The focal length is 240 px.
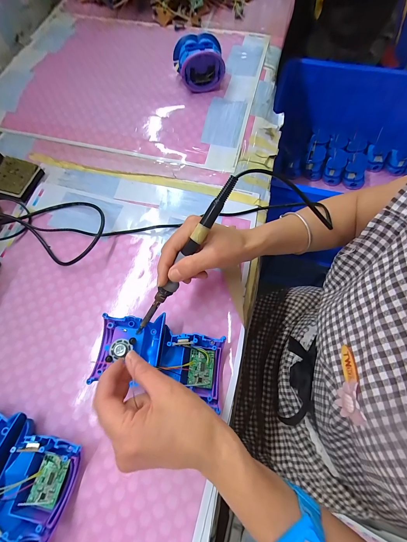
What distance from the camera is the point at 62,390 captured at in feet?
0.993

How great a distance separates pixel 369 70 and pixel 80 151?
2.674 ft

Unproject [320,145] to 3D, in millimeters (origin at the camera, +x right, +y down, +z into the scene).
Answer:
(401, -430, 808)

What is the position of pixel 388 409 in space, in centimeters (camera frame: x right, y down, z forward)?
(14.2, 10.7, 18.1)

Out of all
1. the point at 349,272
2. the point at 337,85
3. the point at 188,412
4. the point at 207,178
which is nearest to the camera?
the point at 188,412

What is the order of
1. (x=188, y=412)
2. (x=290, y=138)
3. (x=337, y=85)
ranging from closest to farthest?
(x=188, y=412)
(x=337, y=85)
(x=290, y=138)

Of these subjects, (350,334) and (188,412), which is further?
(350,334)

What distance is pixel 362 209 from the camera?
0.322 meters

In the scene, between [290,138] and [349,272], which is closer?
[349,272]

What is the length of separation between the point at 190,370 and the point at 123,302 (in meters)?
0.135

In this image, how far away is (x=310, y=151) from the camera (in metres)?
0.805

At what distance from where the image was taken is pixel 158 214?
0.389 m

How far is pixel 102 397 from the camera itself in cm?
19.6

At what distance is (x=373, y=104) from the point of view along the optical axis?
2.331 feet

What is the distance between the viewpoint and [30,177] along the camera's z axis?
40.7 cm

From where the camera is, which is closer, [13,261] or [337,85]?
[13,261]

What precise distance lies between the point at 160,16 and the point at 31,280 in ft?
2.180

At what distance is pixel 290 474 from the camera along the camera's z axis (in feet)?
1.273

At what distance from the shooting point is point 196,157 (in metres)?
0.434

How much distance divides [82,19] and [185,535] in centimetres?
99.7

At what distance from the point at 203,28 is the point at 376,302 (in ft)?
2.326

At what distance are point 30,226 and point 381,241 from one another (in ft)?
1.566

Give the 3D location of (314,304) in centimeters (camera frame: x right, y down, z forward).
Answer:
(23.0, 7.0, 48.8)
